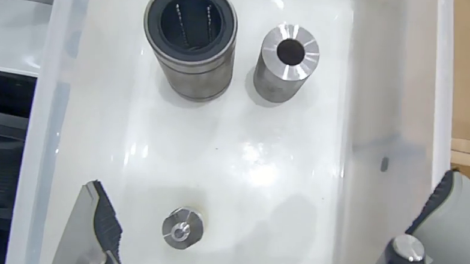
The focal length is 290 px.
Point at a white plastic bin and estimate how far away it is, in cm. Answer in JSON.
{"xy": [303, 188], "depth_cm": 23.3}
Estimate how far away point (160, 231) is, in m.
0.217
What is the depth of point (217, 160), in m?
0.226
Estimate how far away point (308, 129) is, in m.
0.237
